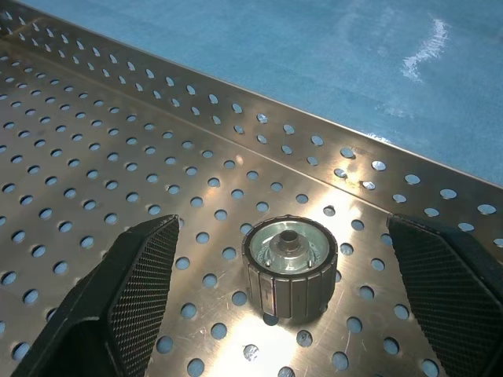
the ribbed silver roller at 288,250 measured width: 3.7 cm.
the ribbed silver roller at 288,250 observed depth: 12.7 cm.
